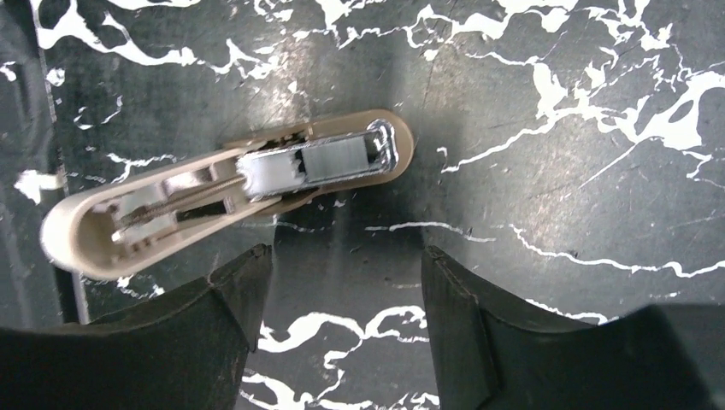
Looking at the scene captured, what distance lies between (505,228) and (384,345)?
0.257 ft

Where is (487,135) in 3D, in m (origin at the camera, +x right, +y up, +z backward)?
(0.047, 0.028, -0.141)

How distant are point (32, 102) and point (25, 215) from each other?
0.053 m

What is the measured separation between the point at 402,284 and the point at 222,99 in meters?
0.106

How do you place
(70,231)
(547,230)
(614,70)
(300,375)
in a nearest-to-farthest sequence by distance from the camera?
1. (70,231)
2. (614,70)
3. (547,230)
4. (300,375)

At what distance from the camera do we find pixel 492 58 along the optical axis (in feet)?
0.433

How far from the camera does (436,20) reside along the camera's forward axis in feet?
0.422

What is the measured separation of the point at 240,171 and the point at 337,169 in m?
0.033

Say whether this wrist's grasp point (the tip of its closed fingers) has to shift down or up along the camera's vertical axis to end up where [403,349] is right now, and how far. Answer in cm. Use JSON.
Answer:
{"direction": "down", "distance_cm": 5.0}

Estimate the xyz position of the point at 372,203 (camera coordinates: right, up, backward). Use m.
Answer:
(0.004, 0.002, -0.152)

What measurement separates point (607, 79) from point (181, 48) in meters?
0.156

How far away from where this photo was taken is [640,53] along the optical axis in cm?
12.9

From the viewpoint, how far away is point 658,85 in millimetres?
132

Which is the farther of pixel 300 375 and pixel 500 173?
pixel 300 375

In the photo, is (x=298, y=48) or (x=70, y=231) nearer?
(x=70, y=231)

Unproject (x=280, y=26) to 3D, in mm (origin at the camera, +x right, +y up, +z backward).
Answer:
(-29, 65, -132)

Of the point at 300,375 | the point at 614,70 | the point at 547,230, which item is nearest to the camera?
the point at 614,70

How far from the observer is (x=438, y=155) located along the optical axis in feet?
0.474

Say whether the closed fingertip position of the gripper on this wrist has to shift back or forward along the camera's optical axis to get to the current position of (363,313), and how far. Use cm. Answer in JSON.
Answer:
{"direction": "forward", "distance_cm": 2.1}

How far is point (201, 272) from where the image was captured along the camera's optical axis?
16.7 cm

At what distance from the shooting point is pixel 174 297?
9.0cm

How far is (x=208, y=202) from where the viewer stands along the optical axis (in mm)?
119

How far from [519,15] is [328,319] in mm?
145

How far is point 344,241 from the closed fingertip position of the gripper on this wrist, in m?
0.010

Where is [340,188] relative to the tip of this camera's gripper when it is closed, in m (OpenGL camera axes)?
(-0.001, 0.026, -0.001)

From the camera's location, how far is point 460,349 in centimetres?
9.2

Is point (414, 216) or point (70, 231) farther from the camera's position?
point (414, 216)
